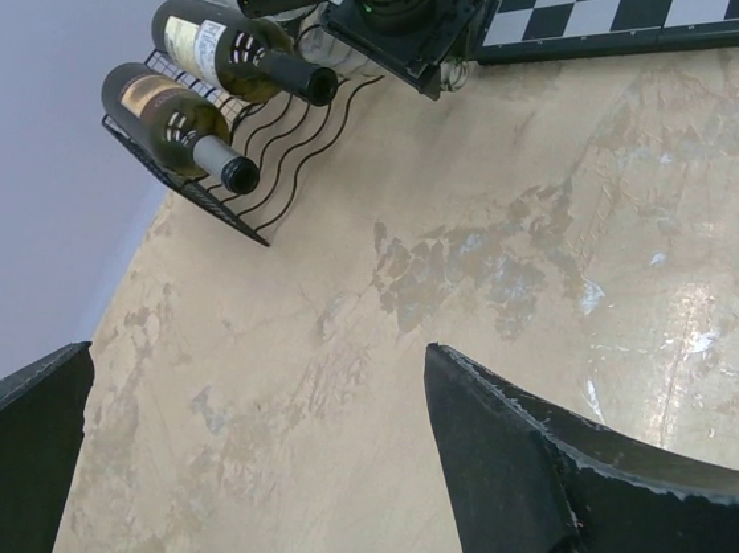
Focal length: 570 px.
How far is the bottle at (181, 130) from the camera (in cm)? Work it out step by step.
Actual span ~ 6.9 cm
Opposite edges: (158, 161), (205, 99)
Span in the image = sqrt((205 - 158)**2 + (161 - 99)**2) = 78 px
Distance from the camera = focal length * actual span / span in the image = 570 * 6.9 / 78 = 50.4 cm
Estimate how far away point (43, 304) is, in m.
0.732
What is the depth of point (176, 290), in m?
0.677
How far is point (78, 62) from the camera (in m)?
0.714
